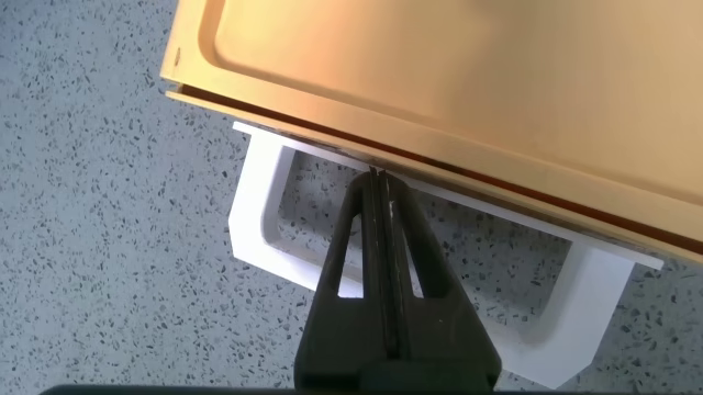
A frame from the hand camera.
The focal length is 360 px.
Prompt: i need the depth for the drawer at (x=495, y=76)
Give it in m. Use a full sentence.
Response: Looking through the camera, the drawer at (x=495, y=76) is about 0.092 metres away.

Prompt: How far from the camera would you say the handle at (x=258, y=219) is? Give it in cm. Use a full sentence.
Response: Along the camera's viewing axis, the handle at (x=258, y=219) is 14.8 centimetres out.

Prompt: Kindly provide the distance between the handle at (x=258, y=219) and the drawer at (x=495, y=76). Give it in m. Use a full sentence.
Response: In the real scene, the handle at (x=258, y=219) and the drawer at (x=495, y=76) are separated by 0.102 metres, point to point.

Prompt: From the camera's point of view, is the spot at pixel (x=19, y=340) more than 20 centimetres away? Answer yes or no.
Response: yes

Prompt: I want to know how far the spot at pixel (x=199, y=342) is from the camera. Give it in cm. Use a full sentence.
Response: The range from the camera to the spot at pixel (x=199, y=342) is 20.6 centimetres.

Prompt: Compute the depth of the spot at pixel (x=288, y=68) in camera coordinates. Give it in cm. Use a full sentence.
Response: The z-distance from the camera to the spot at pixel (x=288, y=68) is 10.6 centimetres.

